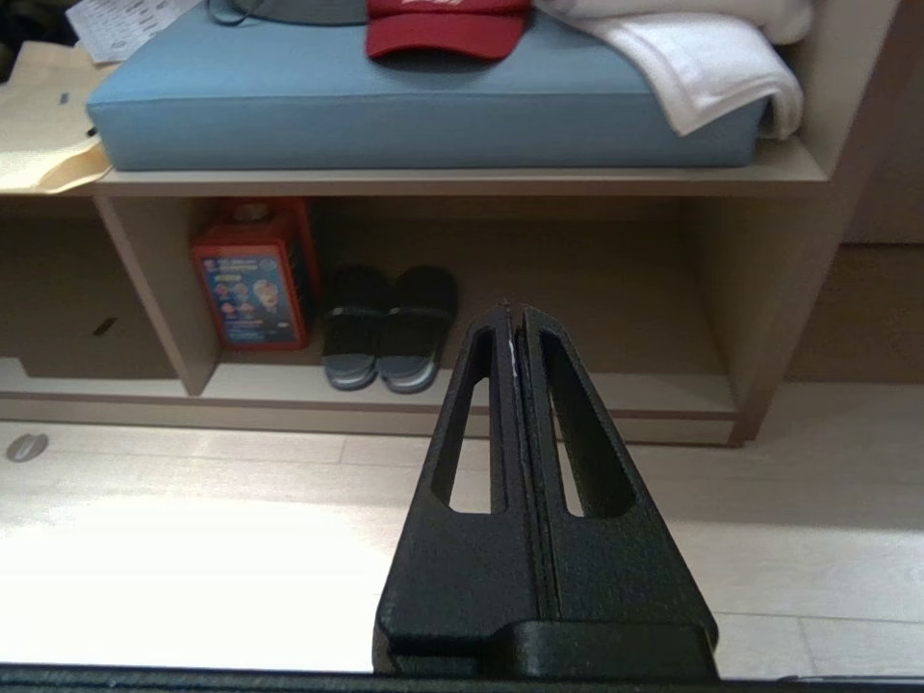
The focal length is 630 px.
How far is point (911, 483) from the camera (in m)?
0.863
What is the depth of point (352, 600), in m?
0.781
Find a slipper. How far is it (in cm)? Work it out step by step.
Pixel: (421, 319)
Opposite edges: (385, 320), (446, 338)
Span in pixels = sqrt((446 - 385)**2 + (338 - 320)**2) = 64 px
Physical span ~ 10.1 cm
Distance from the camera = focal length * physical span / span in pixels = 630 * 10.1 / 64 = 99.4 cm
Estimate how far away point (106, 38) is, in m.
0.975
